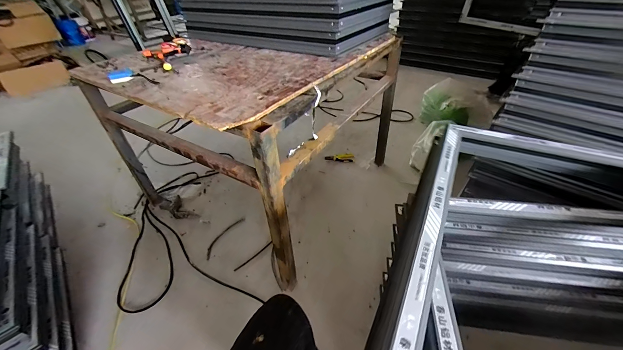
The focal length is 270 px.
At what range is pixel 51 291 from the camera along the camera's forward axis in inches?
33.20

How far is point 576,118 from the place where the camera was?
2.849 ft

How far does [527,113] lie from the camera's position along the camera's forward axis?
0.90m

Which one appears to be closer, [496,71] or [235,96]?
[235,96]

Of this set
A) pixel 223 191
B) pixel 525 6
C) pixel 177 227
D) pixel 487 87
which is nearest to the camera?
pixel 177 227

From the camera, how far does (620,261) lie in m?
0.68

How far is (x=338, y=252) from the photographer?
122.0cm

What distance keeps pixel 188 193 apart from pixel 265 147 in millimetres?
1042

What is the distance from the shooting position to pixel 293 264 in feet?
3.27

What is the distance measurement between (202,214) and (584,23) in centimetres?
159.8

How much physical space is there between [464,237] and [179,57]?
3.863 feet

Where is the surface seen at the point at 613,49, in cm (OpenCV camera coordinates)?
(83.6, -34.8, 74.6)

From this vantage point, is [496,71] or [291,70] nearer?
[291,70]

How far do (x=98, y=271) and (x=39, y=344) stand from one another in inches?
20.46

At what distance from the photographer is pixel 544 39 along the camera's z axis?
78.3 cm

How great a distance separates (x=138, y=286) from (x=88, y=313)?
0.18 m

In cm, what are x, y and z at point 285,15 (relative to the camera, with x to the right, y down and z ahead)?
(-9.9, -59.6, 100.5)

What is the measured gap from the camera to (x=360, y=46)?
1065mm

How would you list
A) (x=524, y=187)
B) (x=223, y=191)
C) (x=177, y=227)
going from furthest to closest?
(x=223, y=191) > (x=177, y=227) > (x=524, y=187)

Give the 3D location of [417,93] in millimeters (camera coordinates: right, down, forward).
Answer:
(930, -716, 2369)

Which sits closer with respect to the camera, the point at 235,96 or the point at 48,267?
the point at 235,96

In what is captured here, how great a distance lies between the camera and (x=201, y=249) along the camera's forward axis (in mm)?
1219

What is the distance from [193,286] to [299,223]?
0.57 metres
